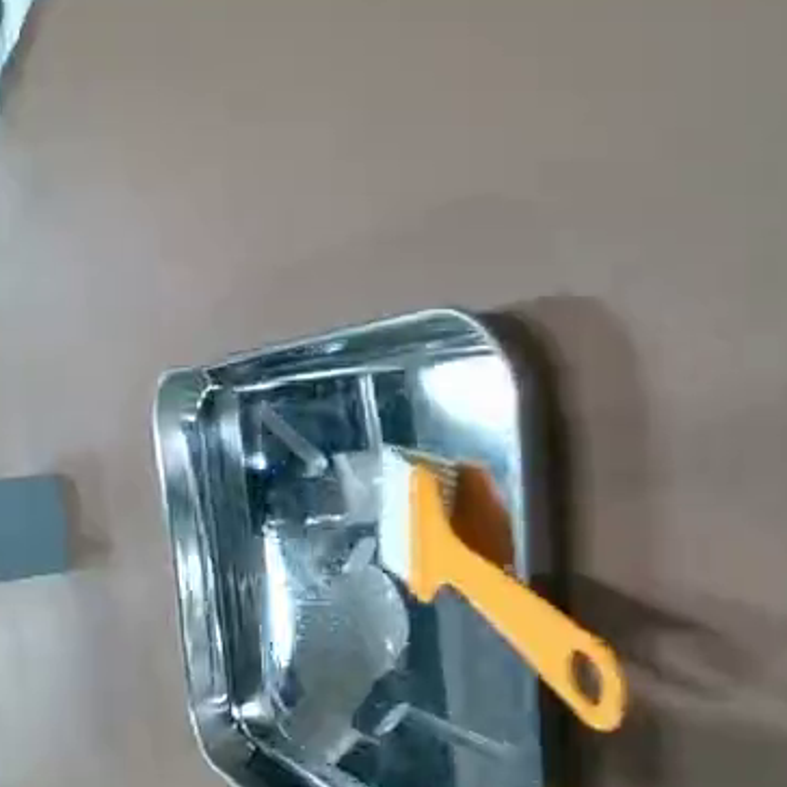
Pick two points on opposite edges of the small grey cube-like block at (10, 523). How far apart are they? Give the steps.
True span ~ 8.8 cm
Opposite edges: (6, 478), (17, 579)
Span in pixels = sqrt((17 - 6)**2 + (579 - 478)**2) = 102 px
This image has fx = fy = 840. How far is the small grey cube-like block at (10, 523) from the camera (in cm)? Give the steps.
Depth = focal length * true span / span in pixels = 840 * 8.8 / 102 = 72.5 cm
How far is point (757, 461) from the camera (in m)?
0.175
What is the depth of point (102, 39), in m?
0.492
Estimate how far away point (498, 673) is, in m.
0.257
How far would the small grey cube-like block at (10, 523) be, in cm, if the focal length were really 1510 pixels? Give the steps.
Depth = focal length * true span / span in pixels = 1510 * 8.8 / 102 = 130.3 cm
